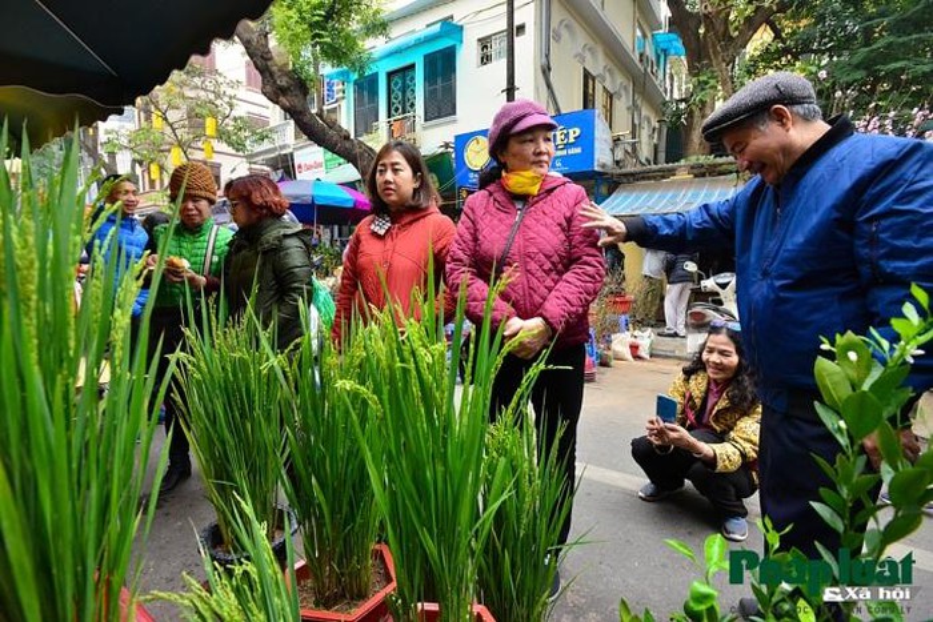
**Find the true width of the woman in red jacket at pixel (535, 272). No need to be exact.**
Something like 0.5 m.

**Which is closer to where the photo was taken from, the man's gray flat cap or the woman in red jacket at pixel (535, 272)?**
That would be the man's gray flat cap.

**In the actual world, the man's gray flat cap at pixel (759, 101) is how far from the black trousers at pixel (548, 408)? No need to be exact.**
1.1 m

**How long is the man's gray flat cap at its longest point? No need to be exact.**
close to 0.3 m

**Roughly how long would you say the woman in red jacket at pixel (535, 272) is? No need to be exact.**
1.4 m or so.

